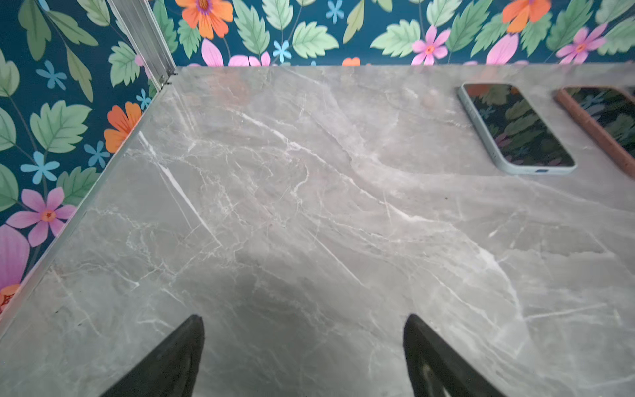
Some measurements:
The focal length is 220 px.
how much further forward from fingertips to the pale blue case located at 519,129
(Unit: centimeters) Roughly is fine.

21 centimeters

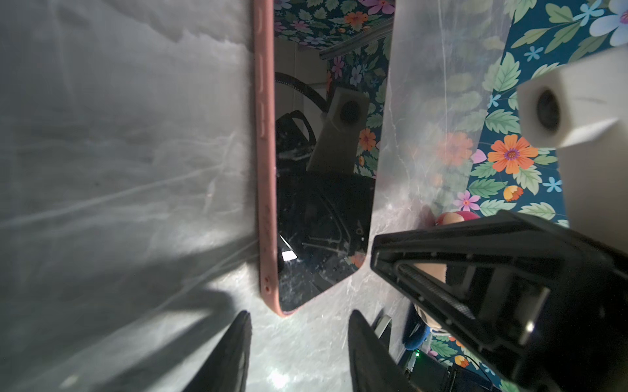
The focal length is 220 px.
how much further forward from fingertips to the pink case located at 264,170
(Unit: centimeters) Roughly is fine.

2 centimeters

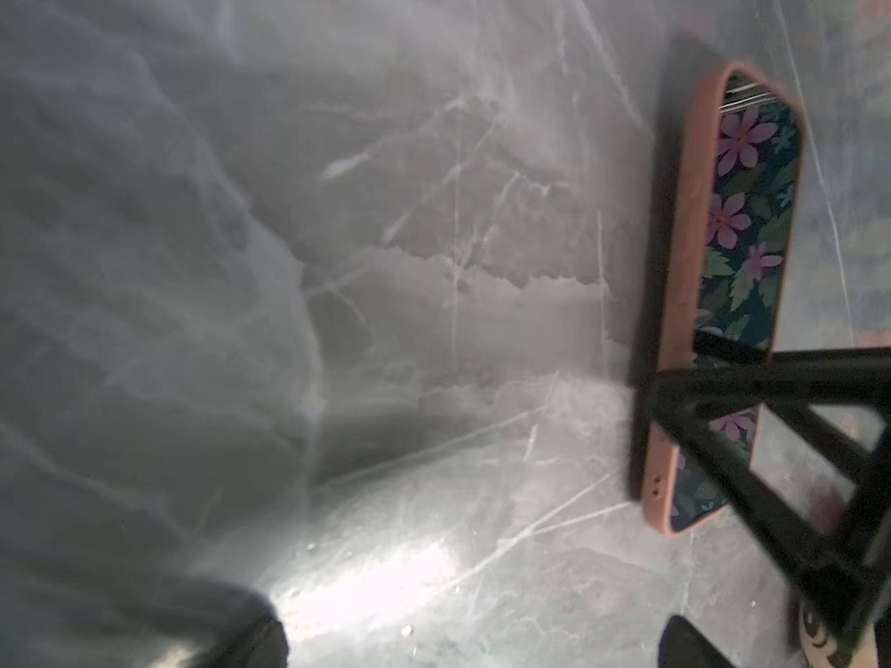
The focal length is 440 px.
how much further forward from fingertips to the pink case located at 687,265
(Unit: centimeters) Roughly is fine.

10 centimeters

